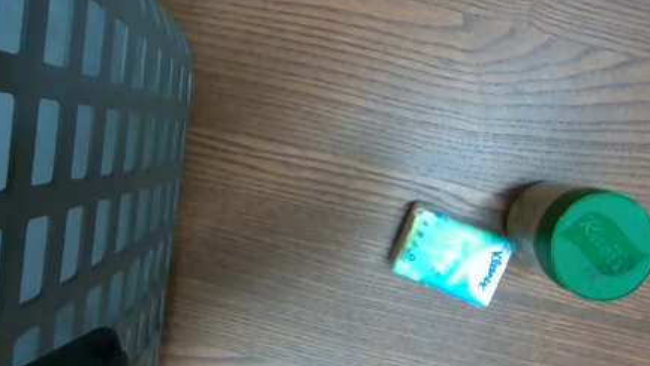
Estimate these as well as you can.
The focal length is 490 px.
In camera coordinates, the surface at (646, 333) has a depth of 35.5 centimeters.
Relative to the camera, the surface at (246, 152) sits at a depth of 36.3 centimeters.
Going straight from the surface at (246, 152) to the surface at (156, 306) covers 12.1 centimeters.
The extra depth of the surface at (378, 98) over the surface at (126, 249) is 11.4 centimeters.
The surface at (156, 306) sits 32.8 centimeters from the camera.
